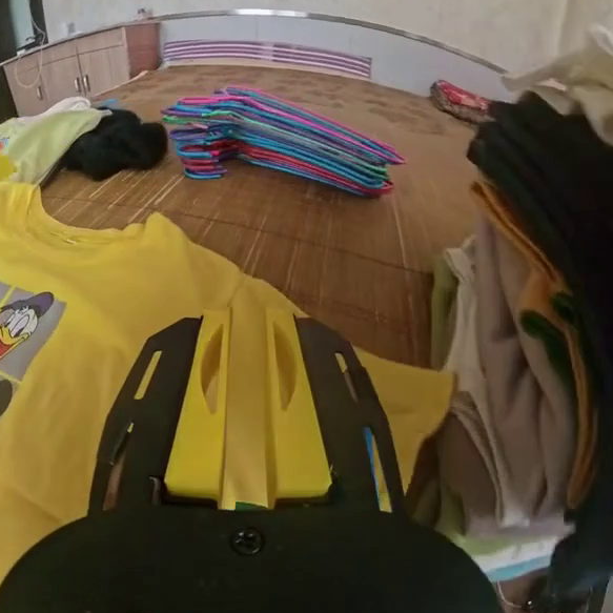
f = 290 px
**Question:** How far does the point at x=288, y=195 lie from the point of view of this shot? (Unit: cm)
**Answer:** 50.8 centimetres.

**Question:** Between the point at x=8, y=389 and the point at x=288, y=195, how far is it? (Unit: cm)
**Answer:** 50.5 centimetres.

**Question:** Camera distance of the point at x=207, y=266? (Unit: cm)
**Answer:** 33.9 centimetres.

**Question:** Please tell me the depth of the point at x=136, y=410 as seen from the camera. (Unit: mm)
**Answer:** 66 millimetres.

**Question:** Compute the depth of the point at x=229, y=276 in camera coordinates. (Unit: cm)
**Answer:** 33.5 centimetres.

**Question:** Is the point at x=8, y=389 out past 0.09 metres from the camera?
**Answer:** Yes.

